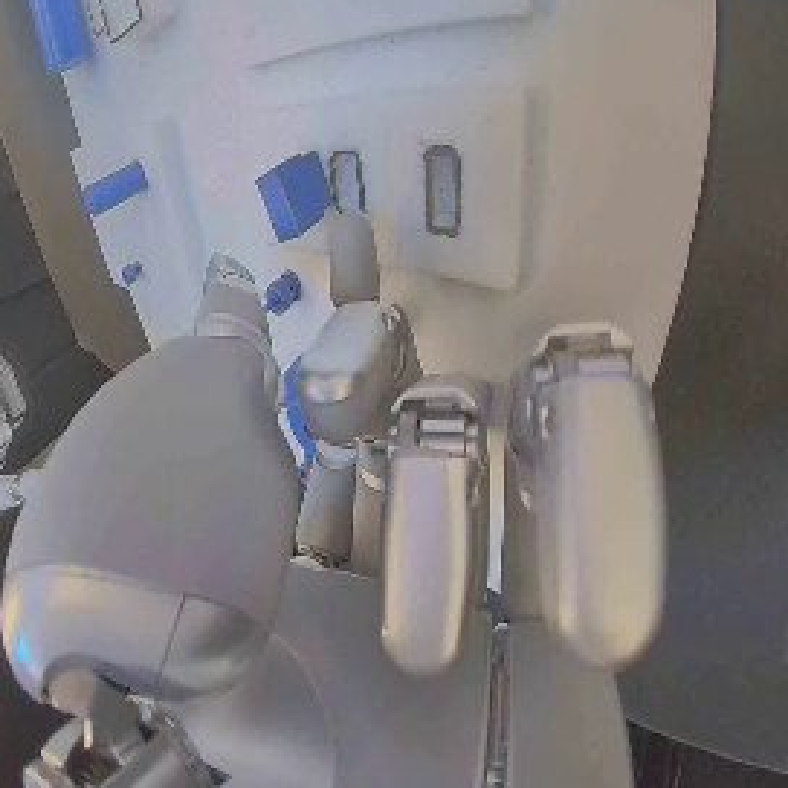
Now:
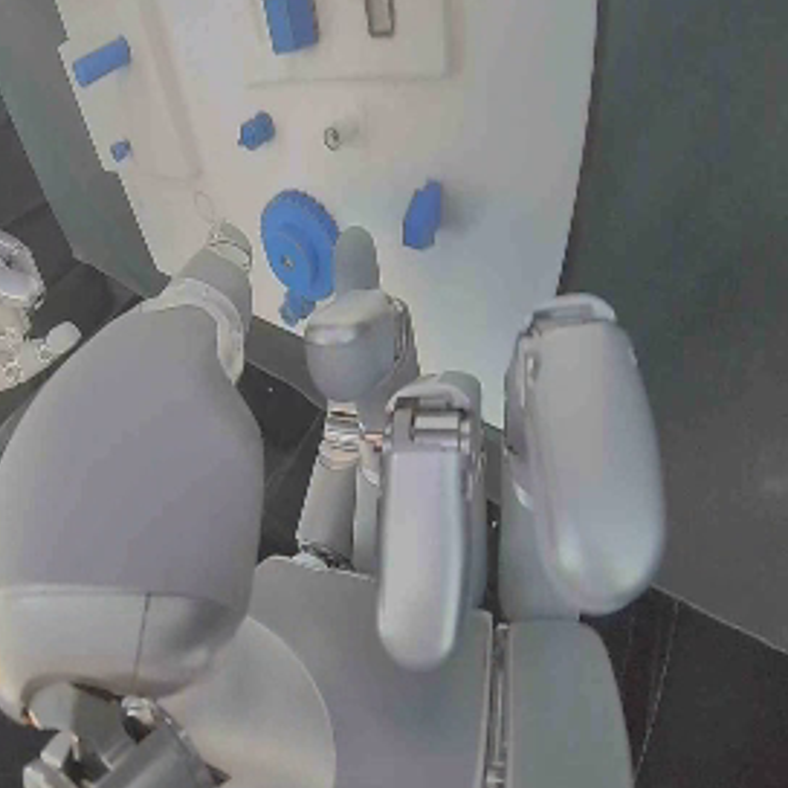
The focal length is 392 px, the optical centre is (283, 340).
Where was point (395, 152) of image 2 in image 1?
[442, 348]
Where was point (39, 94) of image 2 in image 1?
[48, 186]
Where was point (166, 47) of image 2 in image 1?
[186, 184]
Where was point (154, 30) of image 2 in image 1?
[174, 163]
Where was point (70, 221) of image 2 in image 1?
[75, 315]
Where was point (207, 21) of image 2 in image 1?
[233, 169]
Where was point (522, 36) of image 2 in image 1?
[603, 254]
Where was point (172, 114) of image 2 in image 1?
[189, 256]
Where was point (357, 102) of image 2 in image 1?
[404, 292]
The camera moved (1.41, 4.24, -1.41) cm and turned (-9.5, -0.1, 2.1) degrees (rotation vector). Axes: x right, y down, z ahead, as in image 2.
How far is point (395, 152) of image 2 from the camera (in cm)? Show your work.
Same point in image 1: (442, 348)
Lens distortion: too large to triangulate
Depth by eye ≈ 16.3 cm
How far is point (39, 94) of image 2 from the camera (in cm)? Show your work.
Same point in image 1: (48, 186)
Lens distortion: too large to triangulate
Depth by eye ≈ 41.2 cm
